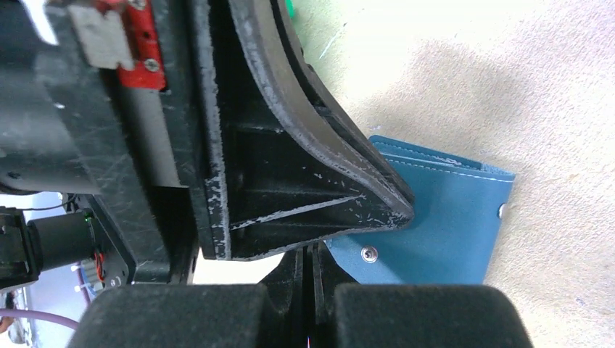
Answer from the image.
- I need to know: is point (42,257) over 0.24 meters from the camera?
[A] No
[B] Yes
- B
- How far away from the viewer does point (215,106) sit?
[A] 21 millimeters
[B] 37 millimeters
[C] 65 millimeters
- C
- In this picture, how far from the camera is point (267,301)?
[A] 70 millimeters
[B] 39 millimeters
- B
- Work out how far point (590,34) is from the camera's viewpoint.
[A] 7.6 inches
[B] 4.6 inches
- B
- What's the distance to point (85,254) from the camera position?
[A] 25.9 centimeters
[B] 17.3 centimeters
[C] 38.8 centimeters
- C
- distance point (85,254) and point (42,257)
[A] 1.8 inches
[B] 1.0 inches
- A
